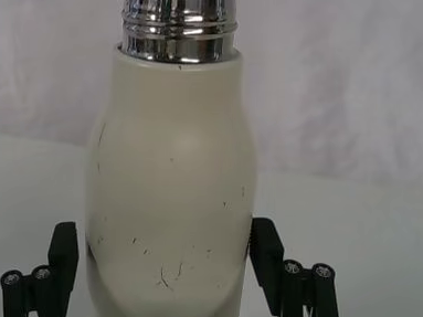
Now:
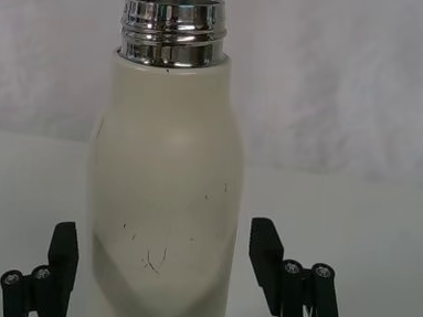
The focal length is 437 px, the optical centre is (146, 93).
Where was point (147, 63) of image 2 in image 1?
[151, 59]
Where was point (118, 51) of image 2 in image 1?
[119, 47]
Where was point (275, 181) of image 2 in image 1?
[281, 186]
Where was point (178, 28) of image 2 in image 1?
[184, 19]
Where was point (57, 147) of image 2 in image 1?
[56, 151]
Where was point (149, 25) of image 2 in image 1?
[153, 17]
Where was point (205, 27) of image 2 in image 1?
[215, 18]
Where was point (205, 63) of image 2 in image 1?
[215, 58]
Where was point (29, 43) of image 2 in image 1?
[27, 44]
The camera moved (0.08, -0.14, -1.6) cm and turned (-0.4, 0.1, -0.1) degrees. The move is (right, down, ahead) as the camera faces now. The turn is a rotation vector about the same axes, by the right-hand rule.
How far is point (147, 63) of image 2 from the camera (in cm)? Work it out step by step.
In image 1: (151, 59)
Lens distortion: small
Without the rotation = (151, 59) rotated by (0.4, -0.1, 0.1) degrees = (150, 56)
Shift in y = 56 − 63 = -7 px, too small to triangulate
Depth ≈ 15.7 cm
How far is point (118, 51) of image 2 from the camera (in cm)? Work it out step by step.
In image 1: (119, 47)
Lens distortion: small
Without the rotation = (119, 47) rotated by (0.4, -0.1, 0.1) degrees = (118, 44)
Shift in y = 44 − 51 = -7 px, too small to triangulate
Depth ≈ 17.3 cm
